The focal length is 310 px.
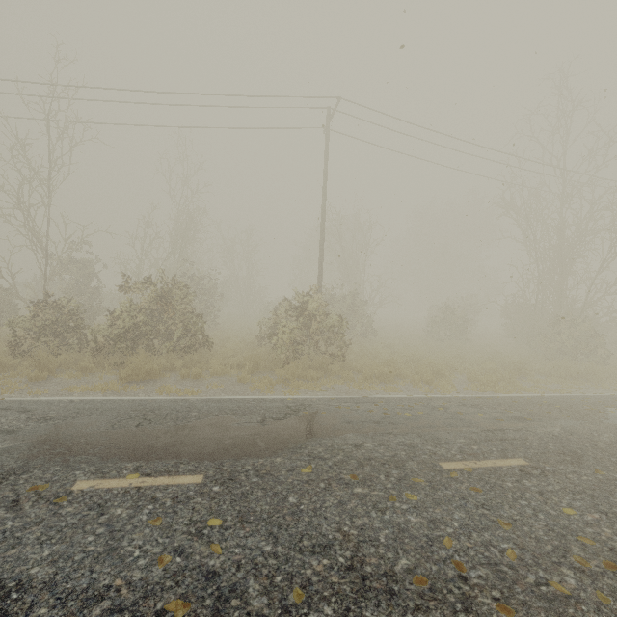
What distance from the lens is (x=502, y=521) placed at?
3586 millimetres

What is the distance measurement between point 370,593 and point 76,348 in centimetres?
1344

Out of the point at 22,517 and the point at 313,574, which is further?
the point at 22,517

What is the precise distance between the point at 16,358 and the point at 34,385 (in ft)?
11.7

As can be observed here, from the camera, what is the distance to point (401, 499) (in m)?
3.86

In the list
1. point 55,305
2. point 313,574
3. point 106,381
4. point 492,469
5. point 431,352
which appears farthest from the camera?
point 431,352

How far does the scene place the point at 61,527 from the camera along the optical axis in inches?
123

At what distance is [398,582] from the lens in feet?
9.01

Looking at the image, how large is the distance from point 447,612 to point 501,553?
40.1 inches

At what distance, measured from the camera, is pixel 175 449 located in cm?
477

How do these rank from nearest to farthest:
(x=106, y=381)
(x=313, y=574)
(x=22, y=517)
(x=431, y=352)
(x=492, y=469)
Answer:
1. (x=313, y=574)
2. (x=22, y=517)
3. (x=492, y=469)
4. (x=106, y=381)
5. (x=431, y=352)

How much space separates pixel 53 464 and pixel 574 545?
6.39m

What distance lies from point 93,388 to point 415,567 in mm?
8480

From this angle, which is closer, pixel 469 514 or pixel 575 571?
pixel 575 571

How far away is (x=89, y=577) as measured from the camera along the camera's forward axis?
262cm

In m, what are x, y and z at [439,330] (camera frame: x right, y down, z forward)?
(8.88, 1.47, 20.97)

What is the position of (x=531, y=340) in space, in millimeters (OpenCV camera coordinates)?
(12242, 1772, 16922)

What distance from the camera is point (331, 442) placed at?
17.3ft

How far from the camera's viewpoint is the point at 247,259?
34.0 meters

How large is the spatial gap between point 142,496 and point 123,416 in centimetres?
284

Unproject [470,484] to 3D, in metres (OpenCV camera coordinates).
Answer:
(2.25, 2.43, 4.27)

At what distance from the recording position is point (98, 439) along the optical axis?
4.98 m
